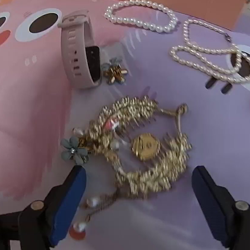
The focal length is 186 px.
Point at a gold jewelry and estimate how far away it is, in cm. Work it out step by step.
Location: (138, 144)
Edges: (136, 136), (155, 156)
Size in the image = √((155 − 136)² + (156 − 136)²) = 28 px
Real size ≈ 1.9 cm
Distance = focal length × real size / size in the image = 186 × 1.9 / 28 = 12.6 cm
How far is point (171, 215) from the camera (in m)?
0.112
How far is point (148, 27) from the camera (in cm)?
17.7
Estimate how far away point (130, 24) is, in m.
0.183
